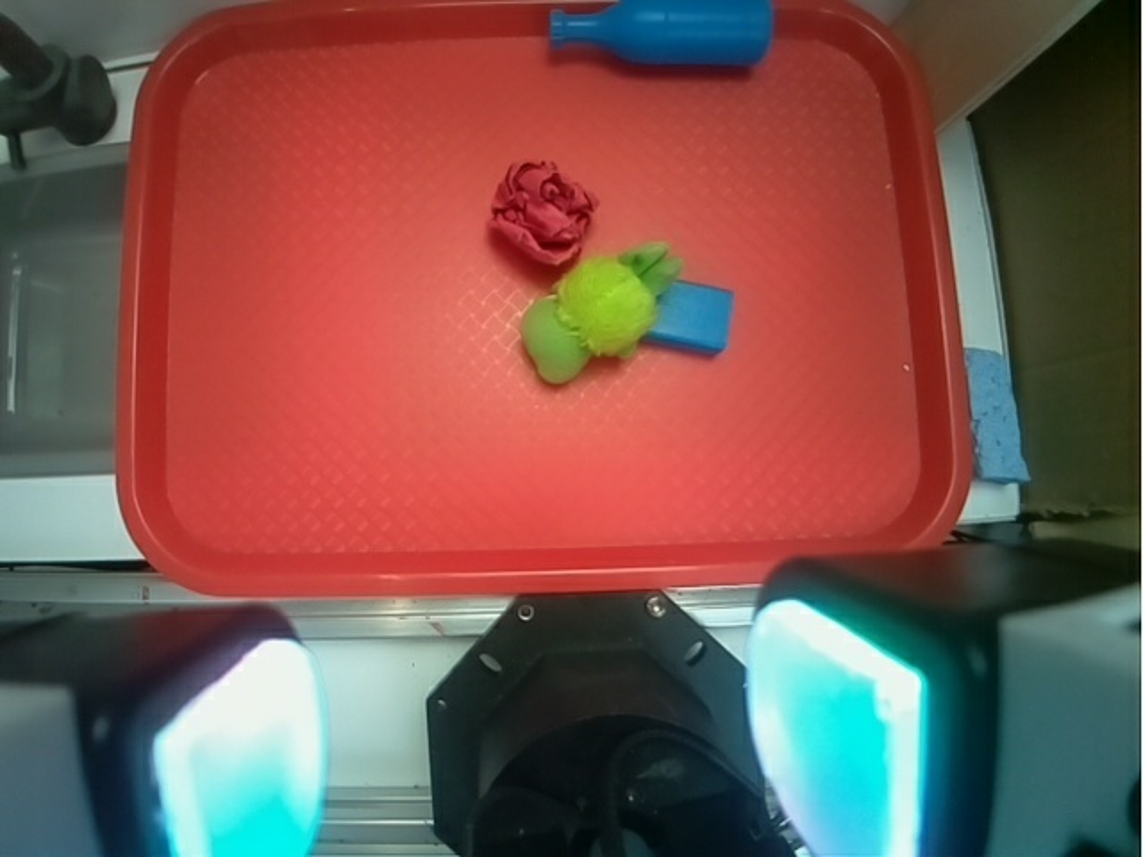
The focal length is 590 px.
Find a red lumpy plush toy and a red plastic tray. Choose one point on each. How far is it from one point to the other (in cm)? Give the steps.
Red lumpy plush toy: pixel (542, 211), depth ≈ 26.0 cm
Red plastic tray: pixel (358, 482), depth ≈ 28.8 cm
Offset in the image plane ≈ 15.2 cm
Depth offset = 28.8 − 26.0 = 2.8 cm
Distance = √(offset in the image plane² + depth offset²) = √(15.2² + 2.8²) = 15.5 cm
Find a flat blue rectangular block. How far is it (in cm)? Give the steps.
Location: (692, 318)
Opposite edges: (685, 351), (698, 284)
Apparent size = √((698 − 685)² + (351 − 284)²) = 68 px
Actual size ≈ 3.2 cm
Distance from the camera = focal length × actual size ÷ apparent size = 590 × 3.2 ÷ 68 = 27.8 cm
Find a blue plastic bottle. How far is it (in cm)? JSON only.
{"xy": [667, 31], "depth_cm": 28.2}
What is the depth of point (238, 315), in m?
0.29
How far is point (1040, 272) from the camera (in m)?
0.29
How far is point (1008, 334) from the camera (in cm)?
30.9
